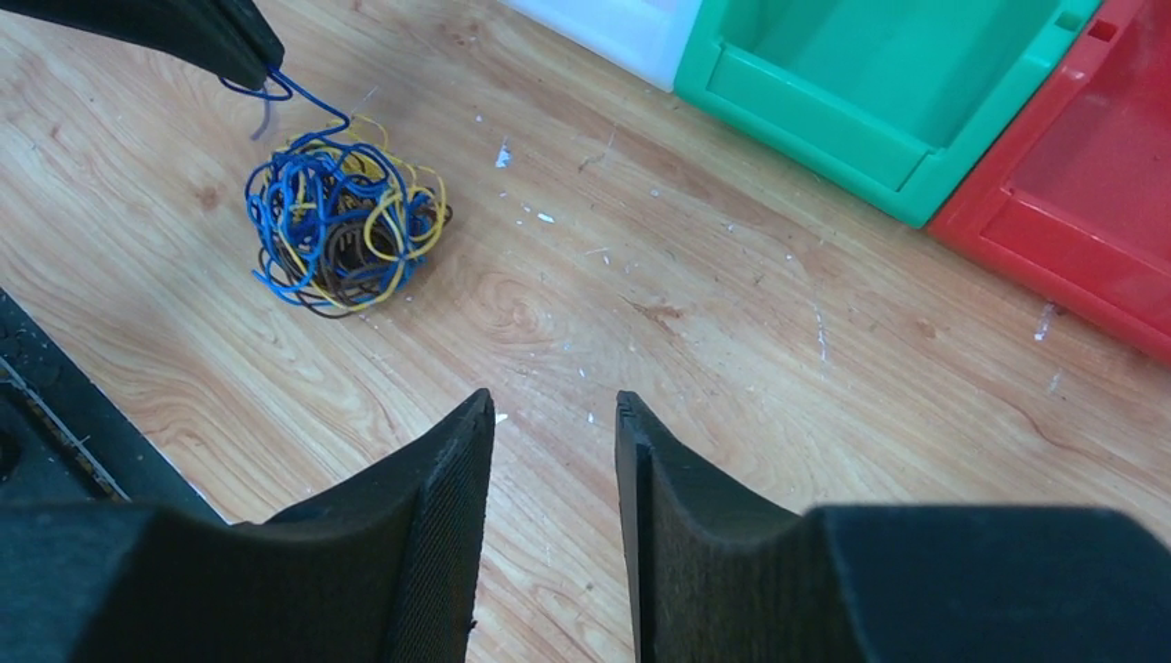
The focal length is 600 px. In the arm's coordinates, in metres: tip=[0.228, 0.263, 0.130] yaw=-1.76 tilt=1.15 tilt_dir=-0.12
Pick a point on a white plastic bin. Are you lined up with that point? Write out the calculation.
White plastic bin: at (635, 31)
Going straight down, the gripper lands at: (612, 445)
Offset right in the picture: about 0.019 m
Offset up in the picture: about 0.177 m
Picture right, in the arm's axes = (cos(yaw), sin(yaw)) = (cos(-1.76), sin(-1.76)) = (-0.188, -0.982)
Picture up, in the arm's axes = (-sin(yaw), cos(yaw)) = (0.982, -0.188)
Move = offset right * picture right + offset up * picture up = 0.019 * (-0.188, -0.982) + 0.177 * (0.982, -0.188) = (0.170, -0.052) m
Target = tip + move = (0.228, 0.263) + (0.170, -0.052) = (0.398, 0.211) m
Length of the move = sqrt(0.170^2 + (-0.052)^2) = 0.178 m
Lined up (within 0.02 m)? 0.178 >= 0.02, so no
